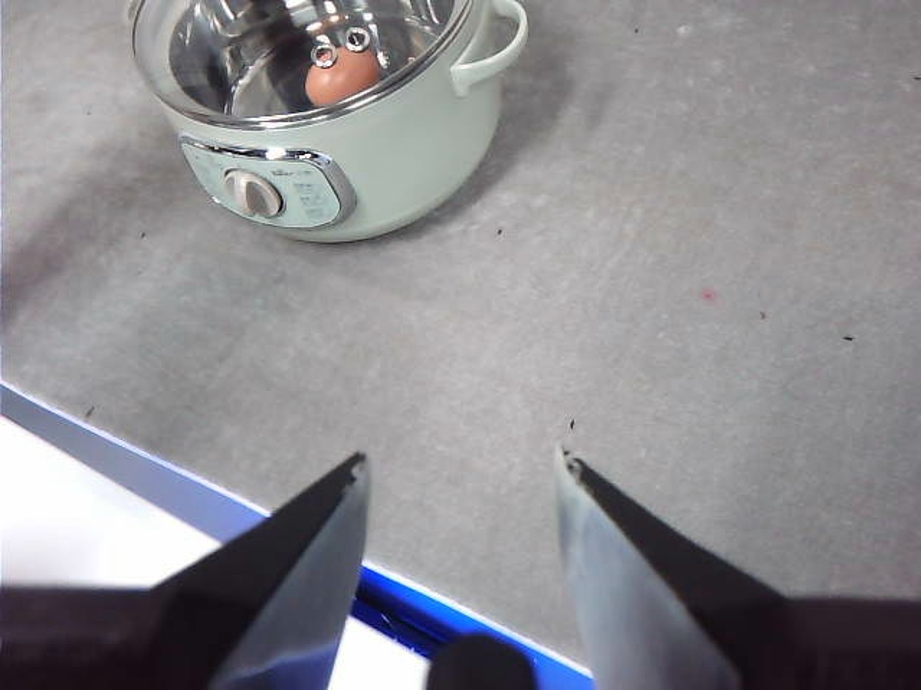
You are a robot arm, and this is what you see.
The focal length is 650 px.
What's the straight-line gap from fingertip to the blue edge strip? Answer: about 30.5 cm
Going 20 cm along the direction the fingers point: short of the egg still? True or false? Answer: true
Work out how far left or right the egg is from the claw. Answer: left: 8.7 cm
